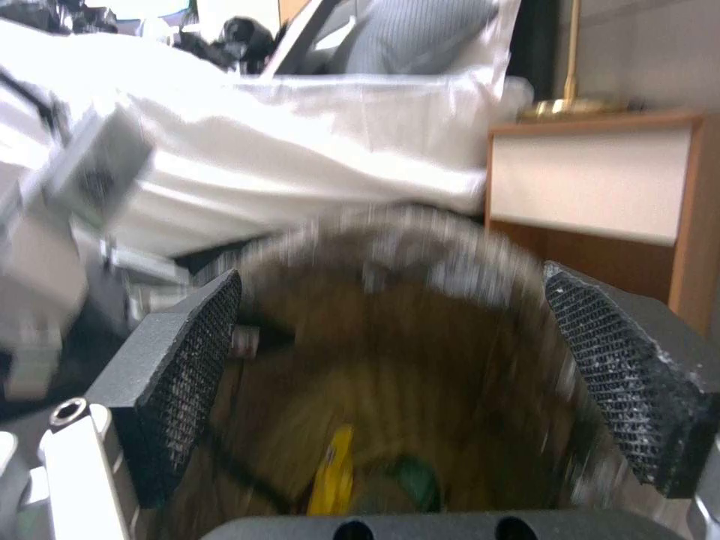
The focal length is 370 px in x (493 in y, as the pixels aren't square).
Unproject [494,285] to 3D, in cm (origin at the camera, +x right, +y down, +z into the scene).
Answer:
(10.0, 0.9, 27.2)

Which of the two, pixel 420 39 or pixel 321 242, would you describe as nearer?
pixel 321 242

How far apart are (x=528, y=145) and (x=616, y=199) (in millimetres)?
191

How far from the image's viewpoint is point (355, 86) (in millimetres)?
755

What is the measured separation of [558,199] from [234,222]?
65.4 cm

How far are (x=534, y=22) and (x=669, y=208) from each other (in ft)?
1.741

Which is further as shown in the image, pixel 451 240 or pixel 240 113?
pixel 240 113

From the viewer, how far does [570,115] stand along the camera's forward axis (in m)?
0.745

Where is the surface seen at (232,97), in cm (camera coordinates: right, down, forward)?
(-22.3, -22.2, 62.7)

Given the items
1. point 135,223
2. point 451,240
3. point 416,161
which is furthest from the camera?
point 416,161

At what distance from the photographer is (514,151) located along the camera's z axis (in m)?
0.818

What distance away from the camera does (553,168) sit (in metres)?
0.756

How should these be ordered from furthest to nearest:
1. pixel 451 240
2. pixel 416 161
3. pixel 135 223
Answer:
1. pixel 416 161
2. pixel 135 223
3. pixel 451 240

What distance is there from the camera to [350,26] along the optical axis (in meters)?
1.010

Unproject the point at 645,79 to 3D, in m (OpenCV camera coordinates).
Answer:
(0.656, -0.327, 0.833)

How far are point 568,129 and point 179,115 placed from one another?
72.8cm

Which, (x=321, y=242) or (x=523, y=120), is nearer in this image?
(x=321, y=242)

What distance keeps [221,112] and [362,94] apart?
291 millimetres

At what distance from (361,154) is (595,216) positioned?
47.2 cm

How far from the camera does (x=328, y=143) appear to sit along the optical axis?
73.2 centimetres

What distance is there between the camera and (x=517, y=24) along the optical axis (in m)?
0.960

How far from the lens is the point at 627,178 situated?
2.163 feet

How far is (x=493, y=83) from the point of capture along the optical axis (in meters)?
0.869
